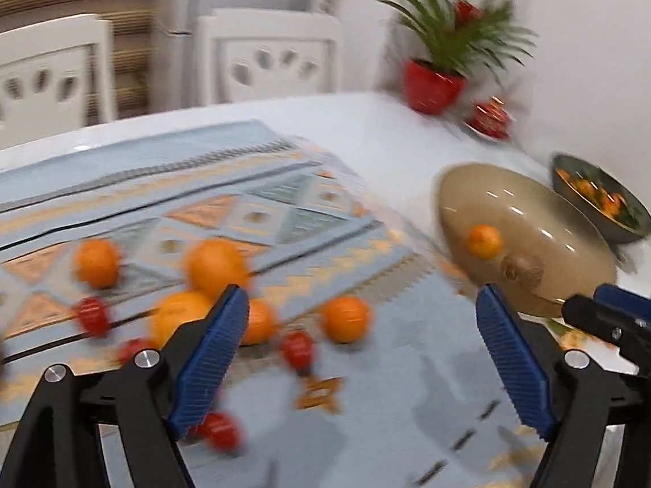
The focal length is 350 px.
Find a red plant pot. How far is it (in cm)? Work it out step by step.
Position in the image: (431, 93)
Edge pixels: (404, 82), (456, 99)
Size in pixels = √((456 − 404)² + (99 − 82)²) = 55 px
Real size ≈ 13.1 cm
Distance from the camera = focal length × real size ÷ size in pixels = 350 × 13.1 ÷ 55 = 83.4 cm
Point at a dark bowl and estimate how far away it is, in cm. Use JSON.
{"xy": [615, 232], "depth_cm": 48.6}
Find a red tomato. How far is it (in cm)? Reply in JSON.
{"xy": [91, 314], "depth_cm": 20.1}
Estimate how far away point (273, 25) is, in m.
0.70
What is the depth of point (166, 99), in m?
1.13
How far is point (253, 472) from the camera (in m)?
0.17
